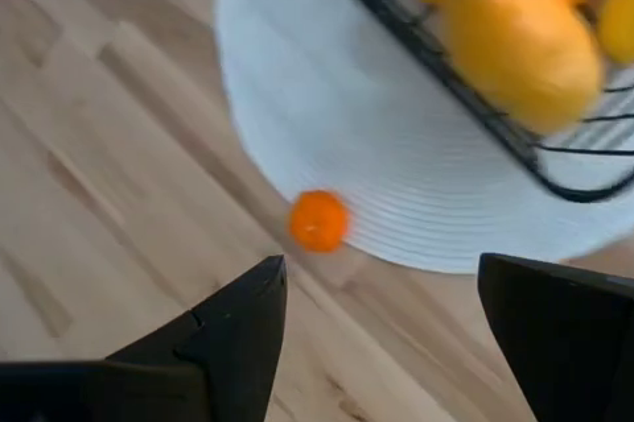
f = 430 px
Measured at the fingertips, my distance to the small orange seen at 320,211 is 18 centimeters.
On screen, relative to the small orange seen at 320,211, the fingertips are lower.
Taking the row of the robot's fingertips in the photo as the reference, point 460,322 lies below it.
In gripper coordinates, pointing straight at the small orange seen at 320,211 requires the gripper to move down.
